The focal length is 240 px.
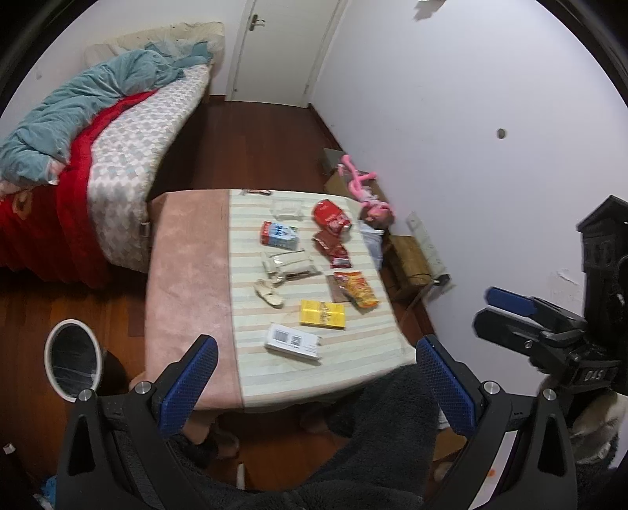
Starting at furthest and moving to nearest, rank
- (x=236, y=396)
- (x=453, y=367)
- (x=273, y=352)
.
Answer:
(x=273, y=352) → (x=236, y=396) → (x=453, y=367)

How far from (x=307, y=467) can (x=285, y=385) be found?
546mm

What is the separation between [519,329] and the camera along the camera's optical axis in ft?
0.331

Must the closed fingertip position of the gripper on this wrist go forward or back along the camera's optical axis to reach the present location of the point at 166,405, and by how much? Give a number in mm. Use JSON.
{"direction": "back", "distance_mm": 66}

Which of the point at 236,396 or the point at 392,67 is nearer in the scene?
the point at 236,396

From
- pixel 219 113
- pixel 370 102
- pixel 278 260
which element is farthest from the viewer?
pixel 219 113

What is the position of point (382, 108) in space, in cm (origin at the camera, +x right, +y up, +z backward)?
(41.9, 101.2, -125.7)

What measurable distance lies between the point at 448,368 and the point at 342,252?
1.757 feet

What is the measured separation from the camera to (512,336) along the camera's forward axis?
0.103 m

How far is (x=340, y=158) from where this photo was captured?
5.157 ft

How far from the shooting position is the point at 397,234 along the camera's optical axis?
1280mm

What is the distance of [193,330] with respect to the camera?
16.75 inches

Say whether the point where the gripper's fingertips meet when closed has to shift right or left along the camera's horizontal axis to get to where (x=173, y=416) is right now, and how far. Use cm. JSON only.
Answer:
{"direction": "left", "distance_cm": 5.4}

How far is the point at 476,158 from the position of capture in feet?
2.540

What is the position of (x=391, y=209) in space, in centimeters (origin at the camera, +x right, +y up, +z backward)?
(40.6, 31.0, -124.5)

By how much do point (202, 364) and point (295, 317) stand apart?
1.389ft

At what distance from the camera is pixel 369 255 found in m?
0.655

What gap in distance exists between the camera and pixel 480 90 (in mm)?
644

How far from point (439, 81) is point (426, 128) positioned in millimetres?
288

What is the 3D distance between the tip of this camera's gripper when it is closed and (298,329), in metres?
0.390

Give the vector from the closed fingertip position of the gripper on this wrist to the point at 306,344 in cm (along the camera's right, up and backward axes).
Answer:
(-2.0, -11.8, -32.7)

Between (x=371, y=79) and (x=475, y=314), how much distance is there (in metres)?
1.592

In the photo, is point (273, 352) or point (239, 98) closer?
point (273, 352)

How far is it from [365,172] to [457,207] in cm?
68.1

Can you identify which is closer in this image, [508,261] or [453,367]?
[453,367]

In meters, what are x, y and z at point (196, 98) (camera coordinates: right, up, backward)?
(-0.692, 0.975, -1.015)

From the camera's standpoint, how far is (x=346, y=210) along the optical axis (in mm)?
740
